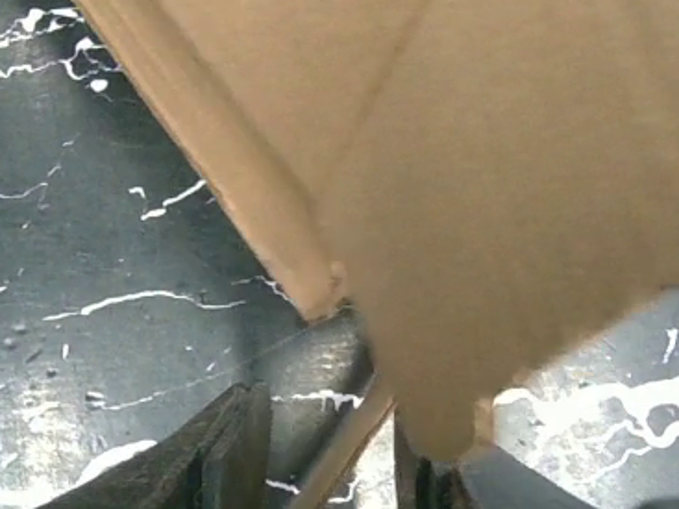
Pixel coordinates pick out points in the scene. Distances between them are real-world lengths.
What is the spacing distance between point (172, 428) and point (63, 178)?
0.078 metres

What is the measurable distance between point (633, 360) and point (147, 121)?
0.164 meters

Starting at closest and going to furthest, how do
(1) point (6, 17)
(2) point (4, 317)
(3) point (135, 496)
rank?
(3) point (135, 496), (2) point (4, 317), (1) point (6, 17)

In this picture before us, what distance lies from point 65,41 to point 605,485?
0.681 ft

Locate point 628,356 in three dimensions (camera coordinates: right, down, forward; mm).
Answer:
(89, 31, 219)

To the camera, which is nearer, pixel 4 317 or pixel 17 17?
pixel 4 317

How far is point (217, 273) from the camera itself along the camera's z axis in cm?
21.0

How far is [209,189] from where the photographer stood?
210mm

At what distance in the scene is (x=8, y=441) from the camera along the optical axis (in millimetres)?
190

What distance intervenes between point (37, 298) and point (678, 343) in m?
0.191

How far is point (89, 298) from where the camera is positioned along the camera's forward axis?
0.204 metres

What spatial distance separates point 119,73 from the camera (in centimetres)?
22.4

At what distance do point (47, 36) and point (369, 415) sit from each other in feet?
0.482

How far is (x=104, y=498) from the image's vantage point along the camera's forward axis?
0.280ft

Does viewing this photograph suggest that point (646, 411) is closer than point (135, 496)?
No

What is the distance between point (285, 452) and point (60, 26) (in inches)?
5.62

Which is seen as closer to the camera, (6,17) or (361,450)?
(361,450)

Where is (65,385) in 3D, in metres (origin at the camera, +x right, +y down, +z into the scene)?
(-0.074, 0.036, 0.196)

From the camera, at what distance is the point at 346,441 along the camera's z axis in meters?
0.201

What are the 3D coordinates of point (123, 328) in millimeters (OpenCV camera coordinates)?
(-60, 21, 203)

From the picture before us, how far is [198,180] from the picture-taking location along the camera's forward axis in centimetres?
21.8

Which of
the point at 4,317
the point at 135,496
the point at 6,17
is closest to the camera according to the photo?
the point at 135,496

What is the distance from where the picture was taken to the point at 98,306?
0.668 ft
